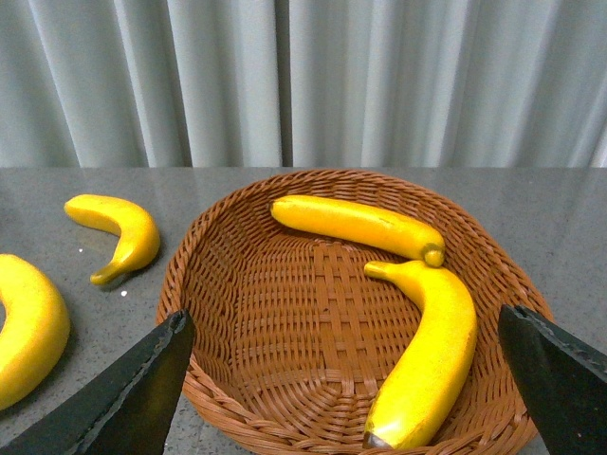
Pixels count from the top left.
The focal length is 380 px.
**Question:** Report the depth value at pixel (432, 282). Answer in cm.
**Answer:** approximately 29.2 cm

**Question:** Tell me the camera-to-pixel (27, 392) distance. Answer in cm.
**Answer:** approximately 25.3 cm

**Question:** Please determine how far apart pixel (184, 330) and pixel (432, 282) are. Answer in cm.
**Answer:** approximately 23.8 cm

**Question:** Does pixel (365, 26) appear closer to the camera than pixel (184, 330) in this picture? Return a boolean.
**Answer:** false

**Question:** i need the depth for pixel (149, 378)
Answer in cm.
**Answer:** approximately 7.6 cm

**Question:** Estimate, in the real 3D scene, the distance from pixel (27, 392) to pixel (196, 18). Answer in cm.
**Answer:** approximately 50.7 cm

